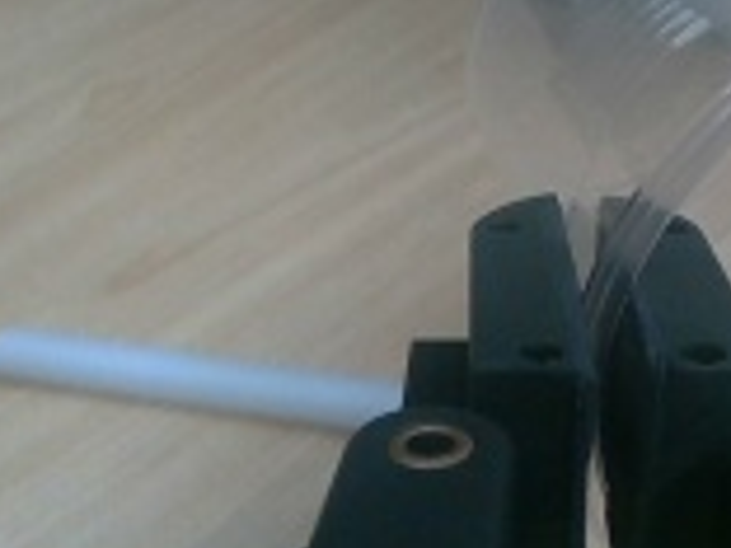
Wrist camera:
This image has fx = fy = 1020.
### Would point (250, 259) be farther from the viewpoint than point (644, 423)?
yes

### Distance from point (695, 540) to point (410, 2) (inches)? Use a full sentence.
The real-world distance between point (410, 2) and point (695, 540) is approximately 10.5 inches.

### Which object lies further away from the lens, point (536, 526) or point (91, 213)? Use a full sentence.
Of point (536, 526) and point (91, 213), the more remote from the camera is point (91, 213).

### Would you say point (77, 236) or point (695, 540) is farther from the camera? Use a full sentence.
Of point (77, 236) and point (695, 540), the camera is farther from point (77, 236).

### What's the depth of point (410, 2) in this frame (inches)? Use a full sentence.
The distance between the lens and point (410, 2) is 12.7 inches.

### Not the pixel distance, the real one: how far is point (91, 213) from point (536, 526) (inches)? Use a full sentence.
Between point (91, 213) and point (536, 526), the distance is 8.4 inches.

